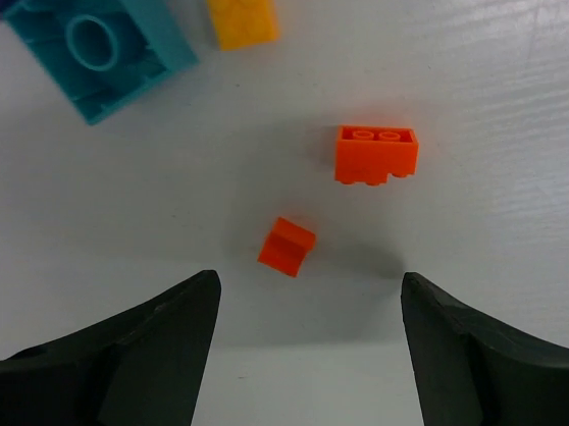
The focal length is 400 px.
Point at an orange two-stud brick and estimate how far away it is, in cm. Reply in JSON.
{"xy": [374, 154], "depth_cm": 12.0}
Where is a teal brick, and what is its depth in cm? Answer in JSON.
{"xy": [88, 47], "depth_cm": 10.8}
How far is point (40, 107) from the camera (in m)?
0.14
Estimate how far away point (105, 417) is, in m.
0.07
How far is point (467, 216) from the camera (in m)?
0.14
